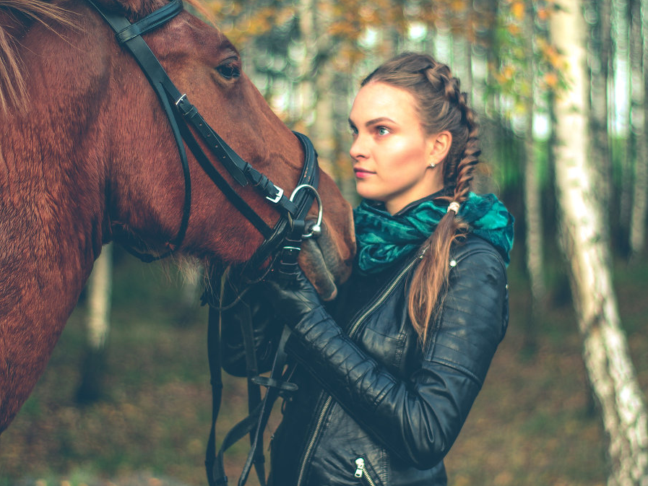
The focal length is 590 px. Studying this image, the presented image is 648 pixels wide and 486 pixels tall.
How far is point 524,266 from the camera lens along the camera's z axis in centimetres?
1808

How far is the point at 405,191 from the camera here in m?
2.02

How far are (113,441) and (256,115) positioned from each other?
279 inches

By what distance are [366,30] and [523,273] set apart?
12.7 m

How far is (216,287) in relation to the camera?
2.01 meters

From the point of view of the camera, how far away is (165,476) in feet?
21.9

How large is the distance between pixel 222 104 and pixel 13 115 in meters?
0.55

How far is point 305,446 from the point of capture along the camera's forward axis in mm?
1758

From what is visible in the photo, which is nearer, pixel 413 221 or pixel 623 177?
pixel 413 221

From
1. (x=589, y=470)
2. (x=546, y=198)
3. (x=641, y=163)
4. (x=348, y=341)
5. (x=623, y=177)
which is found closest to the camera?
(x=348, y=341)

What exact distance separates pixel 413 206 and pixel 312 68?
5.89m

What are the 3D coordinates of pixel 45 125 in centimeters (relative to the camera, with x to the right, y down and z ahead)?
(-71, -30, 151)

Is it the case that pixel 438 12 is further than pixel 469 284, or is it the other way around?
pixel 438 12

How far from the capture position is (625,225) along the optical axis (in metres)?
18.9

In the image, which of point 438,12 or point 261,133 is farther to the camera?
point 438,12

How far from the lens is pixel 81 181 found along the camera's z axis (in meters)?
1.58

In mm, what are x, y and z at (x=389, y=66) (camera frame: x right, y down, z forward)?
(225, -603, 1992)

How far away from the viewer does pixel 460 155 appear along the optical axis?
205cm

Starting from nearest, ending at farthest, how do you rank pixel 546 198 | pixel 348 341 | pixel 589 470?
pixel 348 341 → pixel 589 470 → pixel 546 198

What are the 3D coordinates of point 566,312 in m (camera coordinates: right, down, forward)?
(5.68, 1.62, 13.69)

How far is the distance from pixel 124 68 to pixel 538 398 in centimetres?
912

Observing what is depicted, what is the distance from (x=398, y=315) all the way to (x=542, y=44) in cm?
344

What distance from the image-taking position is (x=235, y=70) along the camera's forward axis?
1.77 m
